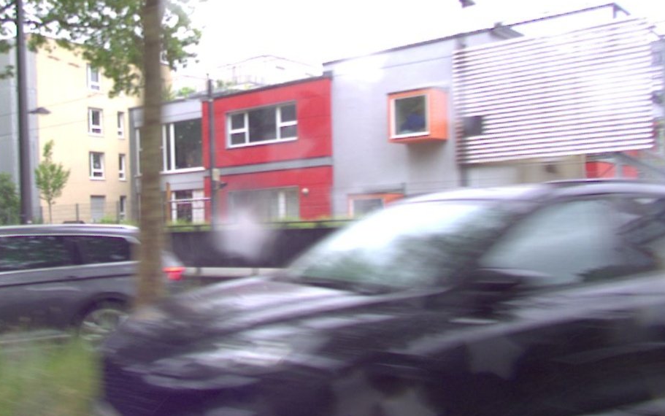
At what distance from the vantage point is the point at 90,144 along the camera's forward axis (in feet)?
146

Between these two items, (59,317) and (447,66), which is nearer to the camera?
(59,317)

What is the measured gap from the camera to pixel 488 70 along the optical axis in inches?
1052

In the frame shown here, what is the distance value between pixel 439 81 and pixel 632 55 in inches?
242

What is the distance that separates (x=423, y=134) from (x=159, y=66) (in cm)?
2164

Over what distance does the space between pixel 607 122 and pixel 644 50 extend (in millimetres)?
2230

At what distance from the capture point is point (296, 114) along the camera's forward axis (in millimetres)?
30688

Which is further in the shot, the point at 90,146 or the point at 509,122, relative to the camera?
the point at 90,146

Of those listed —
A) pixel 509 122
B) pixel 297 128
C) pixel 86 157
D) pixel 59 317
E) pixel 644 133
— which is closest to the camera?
pixel 59 317

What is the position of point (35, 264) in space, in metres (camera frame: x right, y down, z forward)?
(-2.98, 0.55, 6.95)

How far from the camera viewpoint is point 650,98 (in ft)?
79.0

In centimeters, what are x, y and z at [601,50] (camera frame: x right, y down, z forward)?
(811, -471, 2473)

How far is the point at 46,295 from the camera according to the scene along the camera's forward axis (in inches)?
270

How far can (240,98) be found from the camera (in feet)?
106

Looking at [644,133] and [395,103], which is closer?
[644,133]

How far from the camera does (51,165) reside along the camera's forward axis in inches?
1432

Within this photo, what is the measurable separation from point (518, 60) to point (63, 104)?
91.9ft

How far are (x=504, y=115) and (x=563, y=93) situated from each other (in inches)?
76.9

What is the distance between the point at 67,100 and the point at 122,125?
5025mm

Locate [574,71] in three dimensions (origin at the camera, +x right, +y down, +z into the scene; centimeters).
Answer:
(747, -417, 2518)

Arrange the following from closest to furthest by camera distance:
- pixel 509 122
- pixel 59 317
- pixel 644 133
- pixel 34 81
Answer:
pixel 59 317, pixel 644 133, pixel 509 122, pixel 34 81

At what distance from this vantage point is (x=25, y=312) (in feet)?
22.2

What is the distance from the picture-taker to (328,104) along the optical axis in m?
30.1
